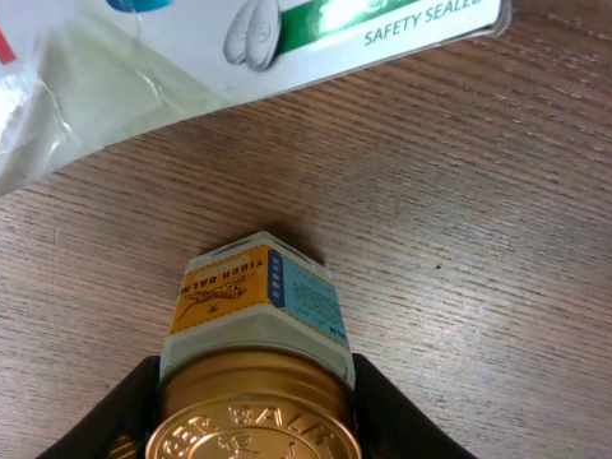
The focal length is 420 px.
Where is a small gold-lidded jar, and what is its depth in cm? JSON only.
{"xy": [255, 406], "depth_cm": 6.6}
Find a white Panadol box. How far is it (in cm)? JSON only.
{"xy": [0, 84], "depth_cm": 6.1}
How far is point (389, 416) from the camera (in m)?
0.066
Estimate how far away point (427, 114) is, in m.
0.094
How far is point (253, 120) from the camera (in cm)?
9.6
